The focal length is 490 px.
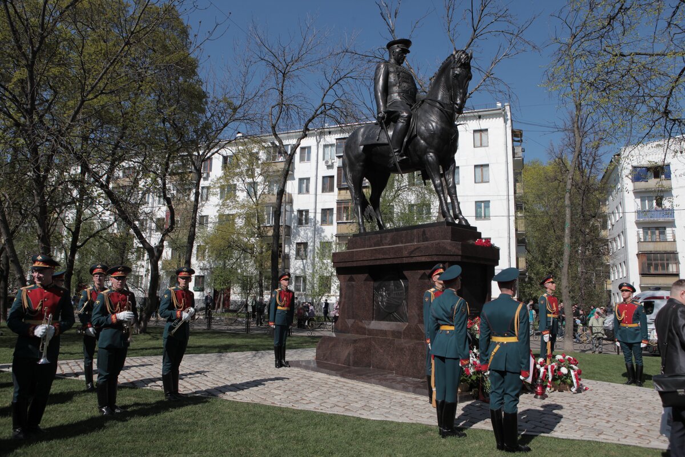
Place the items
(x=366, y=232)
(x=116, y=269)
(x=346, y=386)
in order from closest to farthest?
1. (x=116, y=269)
2. (x=346, y=386)
3. (x=366, y=232)

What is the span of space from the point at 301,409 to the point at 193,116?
15005 mm

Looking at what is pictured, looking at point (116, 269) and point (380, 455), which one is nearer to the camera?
point (380, 455)

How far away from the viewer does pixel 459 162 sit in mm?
42062

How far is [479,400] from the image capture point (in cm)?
782

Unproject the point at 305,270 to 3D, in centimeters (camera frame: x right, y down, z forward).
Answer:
(-349, 392, 4559)

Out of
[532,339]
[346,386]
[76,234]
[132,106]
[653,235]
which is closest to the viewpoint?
[346,386]

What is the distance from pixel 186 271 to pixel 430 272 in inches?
166

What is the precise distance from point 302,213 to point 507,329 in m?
41.9

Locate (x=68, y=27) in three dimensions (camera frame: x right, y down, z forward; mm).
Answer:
(-7768, -5698, 13828)

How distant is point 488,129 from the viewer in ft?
135

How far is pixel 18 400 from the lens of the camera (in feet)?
17.8

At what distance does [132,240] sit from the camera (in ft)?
92.3

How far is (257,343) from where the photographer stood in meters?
17.2

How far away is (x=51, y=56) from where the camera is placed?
1155 centimetres

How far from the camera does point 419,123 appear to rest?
1003 cm

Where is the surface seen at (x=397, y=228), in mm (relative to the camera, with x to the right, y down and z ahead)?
(1158, 6, 10375)

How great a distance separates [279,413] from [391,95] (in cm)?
722

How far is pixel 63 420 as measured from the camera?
6.16 metres

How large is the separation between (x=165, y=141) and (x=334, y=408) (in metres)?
14.1

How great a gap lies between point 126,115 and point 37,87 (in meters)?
3.68

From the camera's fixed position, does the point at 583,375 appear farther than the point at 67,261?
No

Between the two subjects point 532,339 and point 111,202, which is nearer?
point 111,202
